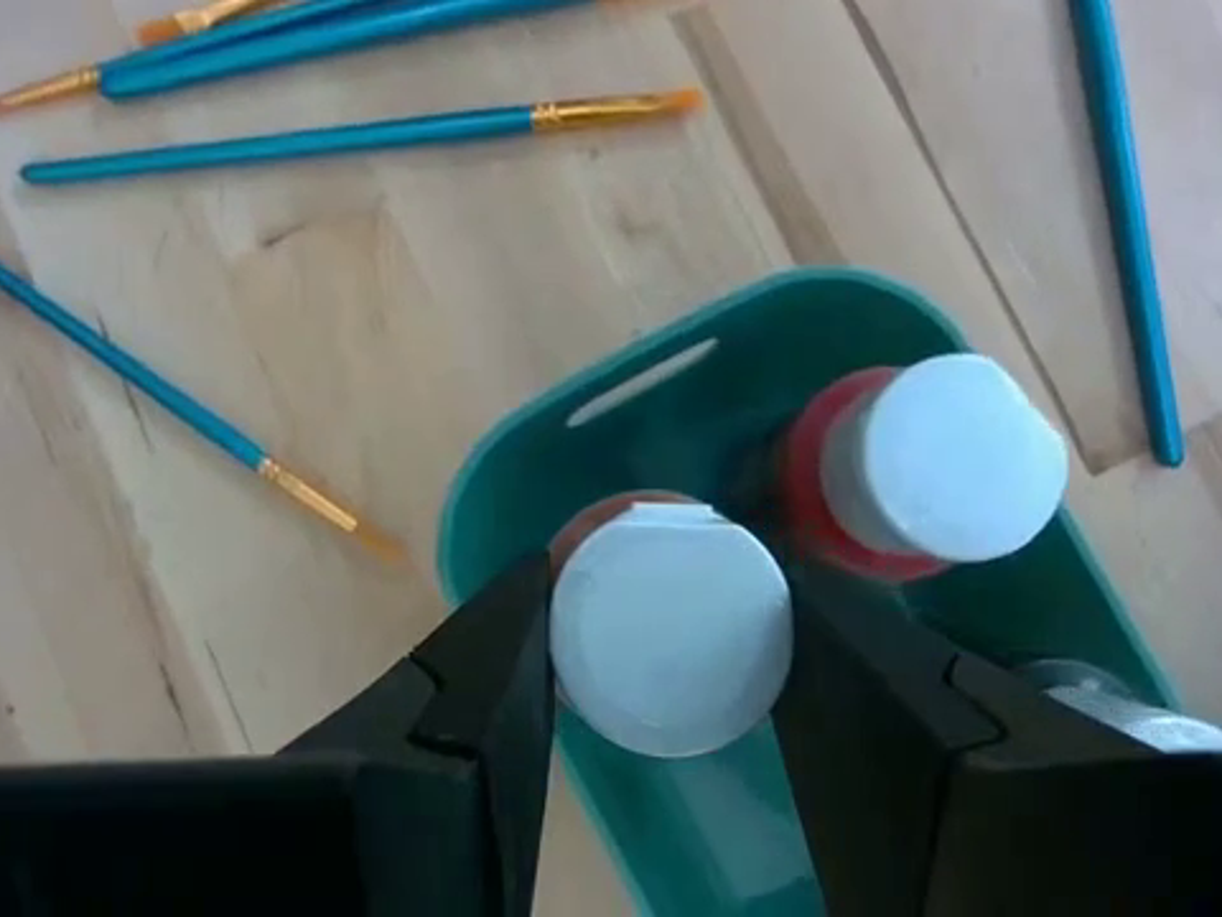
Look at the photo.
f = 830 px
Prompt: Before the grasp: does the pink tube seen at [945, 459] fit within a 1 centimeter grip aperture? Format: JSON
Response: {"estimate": false}

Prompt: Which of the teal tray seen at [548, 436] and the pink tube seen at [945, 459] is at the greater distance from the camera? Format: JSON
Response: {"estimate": "teal tray"}

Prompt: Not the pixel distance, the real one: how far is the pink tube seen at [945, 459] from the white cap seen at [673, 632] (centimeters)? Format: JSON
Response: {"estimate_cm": 4.2}

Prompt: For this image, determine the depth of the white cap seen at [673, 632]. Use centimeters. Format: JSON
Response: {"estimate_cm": 9.2}

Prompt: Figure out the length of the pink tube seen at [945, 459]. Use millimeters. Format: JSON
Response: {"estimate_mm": 42}

